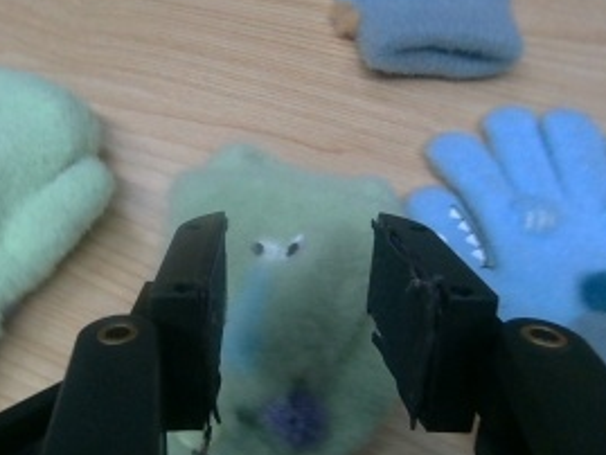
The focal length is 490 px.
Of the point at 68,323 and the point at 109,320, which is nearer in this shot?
the point at 109,320

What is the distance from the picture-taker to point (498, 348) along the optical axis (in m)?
0.07

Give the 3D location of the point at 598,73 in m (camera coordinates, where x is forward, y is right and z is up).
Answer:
(0.201, 0.113, 0.060)

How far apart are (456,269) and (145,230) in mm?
113

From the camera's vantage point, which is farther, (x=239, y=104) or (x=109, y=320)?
(x=239, y=104)

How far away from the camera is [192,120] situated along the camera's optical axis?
0.613 feet

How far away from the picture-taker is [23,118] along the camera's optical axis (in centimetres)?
14.9

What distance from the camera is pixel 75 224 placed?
142 mm

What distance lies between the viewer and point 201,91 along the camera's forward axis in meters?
0.20

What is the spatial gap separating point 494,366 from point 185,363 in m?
0.04

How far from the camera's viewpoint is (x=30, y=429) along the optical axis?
0.06 metres

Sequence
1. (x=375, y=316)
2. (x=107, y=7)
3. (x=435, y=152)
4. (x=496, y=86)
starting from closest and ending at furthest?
(x=375, y=316) → (x=435, y=152) → (x=496, y=86) → (x=107, y=7)

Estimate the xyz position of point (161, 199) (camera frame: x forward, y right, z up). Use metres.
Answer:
(0.169, -0.050, 0.010)

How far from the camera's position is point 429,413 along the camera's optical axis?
78 millimetres

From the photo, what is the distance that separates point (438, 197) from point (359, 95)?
0.183 feet

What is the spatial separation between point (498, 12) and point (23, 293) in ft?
0.64

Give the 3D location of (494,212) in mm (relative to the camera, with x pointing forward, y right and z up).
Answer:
(158, 58, 4)

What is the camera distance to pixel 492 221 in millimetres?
156

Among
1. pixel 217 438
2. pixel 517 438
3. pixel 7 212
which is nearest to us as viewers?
pixel 517 438

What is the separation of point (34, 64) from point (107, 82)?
0.04m

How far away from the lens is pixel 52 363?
14.0 cm

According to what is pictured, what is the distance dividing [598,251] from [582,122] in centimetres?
5.2
